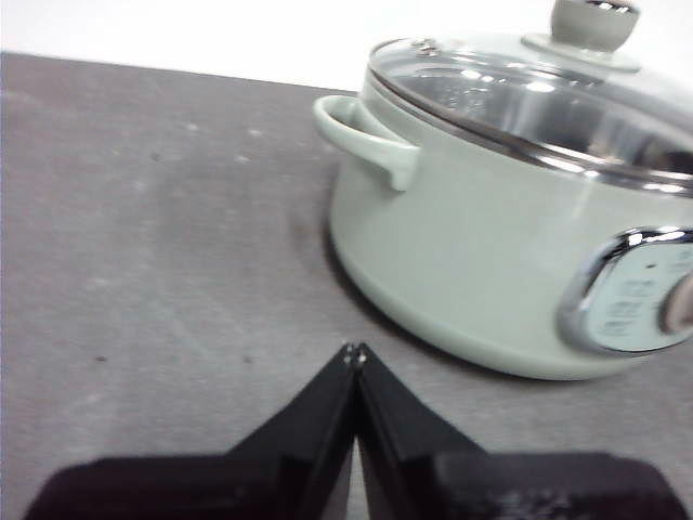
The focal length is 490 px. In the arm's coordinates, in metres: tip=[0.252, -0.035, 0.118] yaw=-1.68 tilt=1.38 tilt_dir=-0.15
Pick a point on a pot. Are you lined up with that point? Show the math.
Pot: at (509, 232)
Spot straight below the gripper: below the picture
Offset right in the picture ≈ 0.073 m
Offset up in the picture ≈ 0.103 m
Picture right, in the arm's axes = (cos(yaw), sin(yaw)) = (cos(-1.68), sin(-1.68)) = (-0.109, -0.994)
Picture up, in the arm's axes = (-sin(yaw), cos(yaw)) = (0.994, -0.109)
Move = offset right × picture right + offset up × picture up = 0.073 × (-0.109, -0.994) + 0.103 × (0.994, -0.109) = (0.094, -0.084) m
Target = tip + move = (0.252, -0.035) + (0.094, -0.084) = (0.346, -0.119) m
Length of the move = √(0.094² + (-0.084)²) = 0.126 m
Lined up (within 0.02 m)? 0.126 ≥ 0.02, so no
